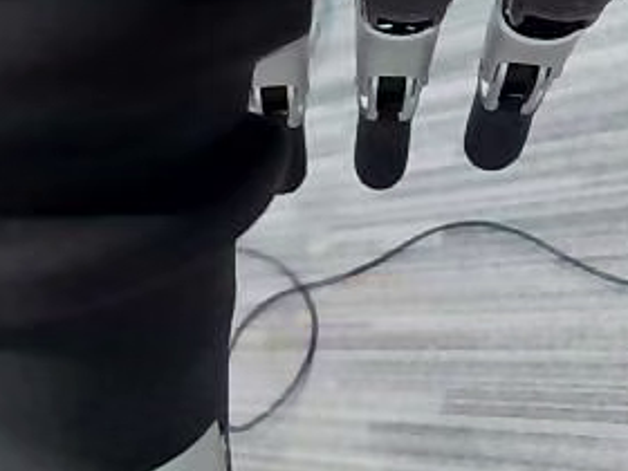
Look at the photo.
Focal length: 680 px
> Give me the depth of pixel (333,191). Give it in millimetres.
876
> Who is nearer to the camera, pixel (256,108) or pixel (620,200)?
pixel (256,108)
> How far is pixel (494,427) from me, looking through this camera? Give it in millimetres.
621
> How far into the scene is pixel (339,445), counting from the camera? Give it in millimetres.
697
